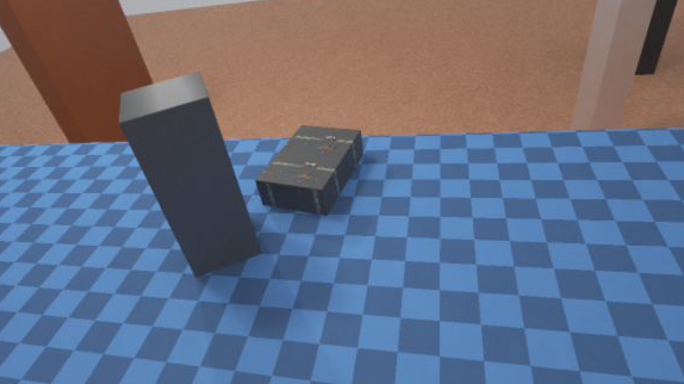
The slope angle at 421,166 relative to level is 0°.
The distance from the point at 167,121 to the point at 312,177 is 21.8 centimetres.
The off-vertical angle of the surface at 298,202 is 0°.
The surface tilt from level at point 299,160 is 0°.
